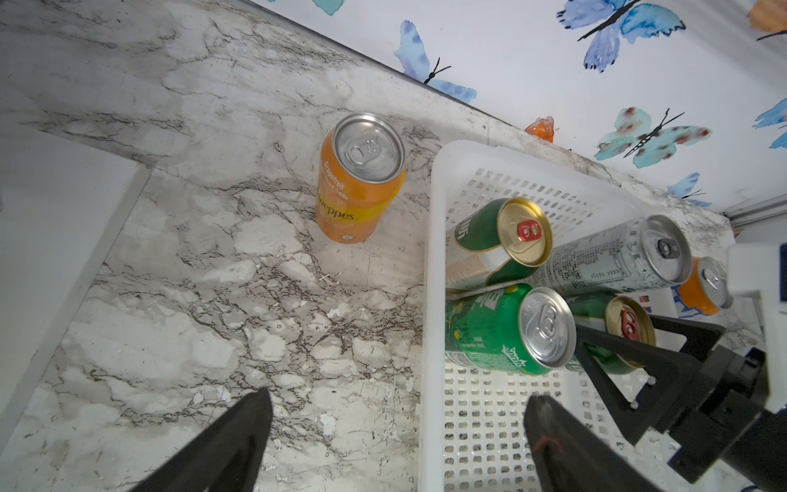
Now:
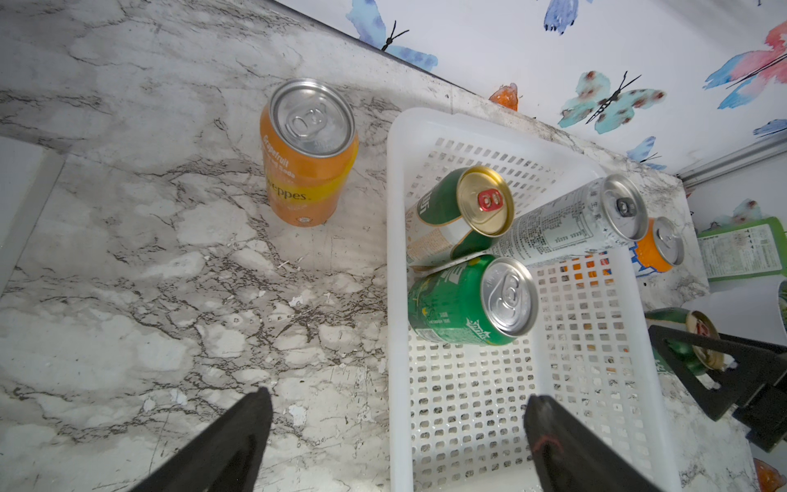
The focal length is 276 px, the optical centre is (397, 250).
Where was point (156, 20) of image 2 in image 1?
[233, 56]
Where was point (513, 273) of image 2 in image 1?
[551, 304]
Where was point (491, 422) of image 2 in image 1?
[517, 456]
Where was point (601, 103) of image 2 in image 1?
[641, 138]
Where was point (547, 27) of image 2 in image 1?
[587, 66]
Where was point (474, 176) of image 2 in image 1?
[514, 207]
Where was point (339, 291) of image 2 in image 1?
[373, 307]
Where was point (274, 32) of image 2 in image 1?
[329, 67]
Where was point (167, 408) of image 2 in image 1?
[212, 403]
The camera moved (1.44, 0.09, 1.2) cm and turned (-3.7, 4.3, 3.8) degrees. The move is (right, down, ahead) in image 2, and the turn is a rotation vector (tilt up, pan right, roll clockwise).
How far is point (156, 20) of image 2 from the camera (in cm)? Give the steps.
Same point in image 1: (233, 56)
Lens distortion: small, but non-square pixels can throw off triangulation
Estimated depth ≈ 26.6 cm
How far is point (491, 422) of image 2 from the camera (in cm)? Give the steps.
Same point in image 1: (517, 456)
Lens distortion: small, but non-square pixels can throw off triangulation
Estimated depth ≈ 30.1 cm
